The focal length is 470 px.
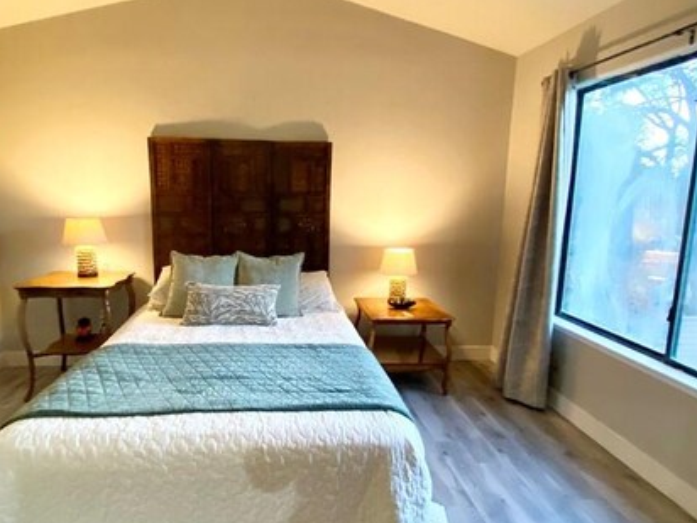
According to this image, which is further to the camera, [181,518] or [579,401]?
[579,401]

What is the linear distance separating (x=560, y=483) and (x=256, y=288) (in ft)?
6.22

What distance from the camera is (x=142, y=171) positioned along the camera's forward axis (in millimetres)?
3351

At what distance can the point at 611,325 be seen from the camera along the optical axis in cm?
290

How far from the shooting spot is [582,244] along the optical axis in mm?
3141

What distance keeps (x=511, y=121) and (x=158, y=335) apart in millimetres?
3009

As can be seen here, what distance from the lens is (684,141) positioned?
2449 mm

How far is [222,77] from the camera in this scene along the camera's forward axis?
11.0 ft

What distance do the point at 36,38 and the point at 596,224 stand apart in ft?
13.0

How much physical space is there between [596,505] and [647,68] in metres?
2.16

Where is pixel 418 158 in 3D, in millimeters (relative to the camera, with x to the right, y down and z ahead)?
(526, -796, 3686)

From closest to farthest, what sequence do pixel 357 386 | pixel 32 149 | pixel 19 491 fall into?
pixel 19 491 < pixel 357 386 < pixel 32 149

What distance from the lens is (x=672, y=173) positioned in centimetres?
252

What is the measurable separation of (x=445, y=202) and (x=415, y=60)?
1.09 meters

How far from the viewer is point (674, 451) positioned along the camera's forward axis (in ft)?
7.51

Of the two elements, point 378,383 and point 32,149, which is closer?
point 378,383

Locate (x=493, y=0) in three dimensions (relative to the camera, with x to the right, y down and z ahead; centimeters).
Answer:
(87, -159, 296)

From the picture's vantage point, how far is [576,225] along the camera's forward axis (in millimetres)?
3165

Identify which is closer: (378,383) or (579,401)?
(378,383)

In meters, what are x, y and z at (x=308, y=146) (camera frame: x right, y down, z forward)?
(-0.31, -0.85, 3.48)

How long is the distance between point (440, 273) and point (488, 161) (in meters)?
0.95

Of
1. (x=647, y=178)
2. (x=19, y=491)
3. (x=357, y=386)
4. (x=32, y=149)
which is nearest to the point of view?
(x=19, y=491)

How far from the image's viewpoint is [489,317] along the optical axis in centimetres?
399
